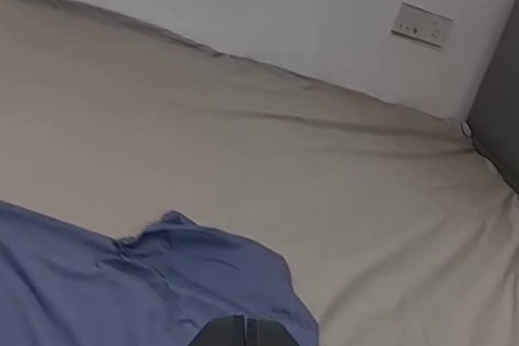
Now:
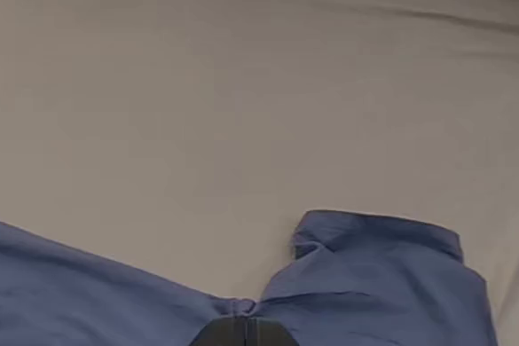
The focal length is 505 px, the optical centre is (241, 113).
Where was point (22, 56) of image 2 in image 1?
out of view
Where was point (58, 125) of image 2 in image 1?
out of view
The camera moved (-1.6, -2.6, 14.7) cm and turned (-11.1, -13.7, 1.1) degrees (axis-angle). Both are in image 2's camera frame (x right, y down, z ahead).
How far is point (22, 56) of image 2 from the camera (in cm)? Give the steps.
In image 1: out of view, so can't triangulate
Depth ≈ 57.7 cm
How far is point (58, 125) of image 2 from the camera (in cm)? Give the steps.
In image 1: out of view, so can't triangulate
Depth ≈ 49.0 cm
